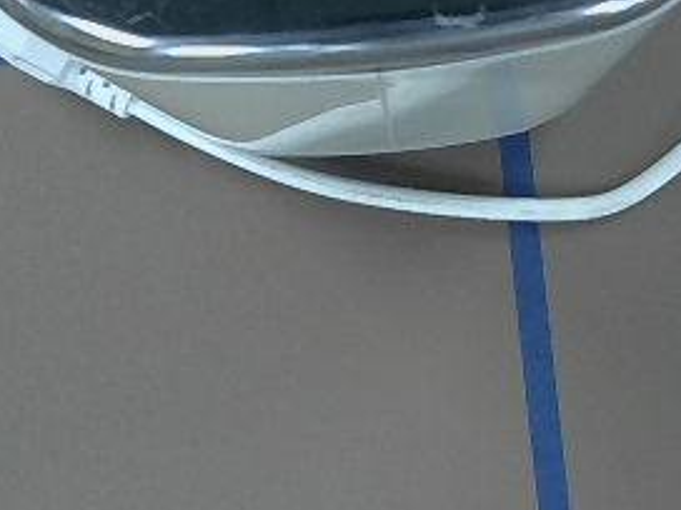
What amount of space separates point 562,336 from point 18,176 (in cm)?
18.5

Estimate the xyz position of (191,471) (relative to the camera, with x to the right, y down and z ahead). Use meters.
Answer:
(-0.048, 0.070, 0.384)

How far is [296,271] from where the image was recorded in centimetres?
38.2

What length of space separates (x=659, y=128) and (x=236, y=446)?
17.2cm

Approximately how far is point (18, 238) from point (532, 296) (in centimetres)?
16.9

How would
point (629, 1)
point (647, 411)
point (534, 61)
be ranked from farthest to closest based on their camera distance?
1. point (647, 411)
2. point (534, 61)
3. point (629, 1)

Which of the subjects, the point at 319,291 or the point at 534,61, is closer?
the point at 534,61

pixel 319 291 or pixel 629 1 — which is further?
pixel 319 291

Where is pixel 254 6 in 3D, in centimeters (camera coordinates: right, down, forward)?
(-1.5, -4.3, 19.8)

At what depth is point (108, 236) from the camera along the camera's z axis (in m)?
0.39

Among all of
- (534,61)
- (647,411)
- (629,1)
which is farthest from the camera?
(647,411)

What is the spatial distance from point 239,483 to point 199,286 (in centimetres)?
6.5

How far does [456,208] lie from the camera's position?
0.37m

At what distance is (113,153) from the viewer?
38.7cm

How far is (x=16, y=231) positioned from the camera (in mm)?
389

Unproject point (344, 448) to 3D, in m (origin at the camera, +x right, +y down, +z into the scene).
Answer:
(0.001, 0.063, 0.380)

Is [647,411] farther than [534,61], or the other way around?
[647,411]

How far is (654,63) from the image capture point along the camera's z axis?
0.37 metres

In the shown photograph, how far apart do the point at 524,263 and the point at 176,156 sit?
119 mm

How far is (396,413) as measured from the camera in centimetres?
37.9

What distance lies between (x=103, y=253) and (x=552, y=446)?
159 mm

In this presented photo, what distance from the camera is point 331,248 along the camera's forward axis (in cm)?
38.1

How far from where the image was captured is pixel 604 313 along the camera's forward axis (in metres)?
0.38
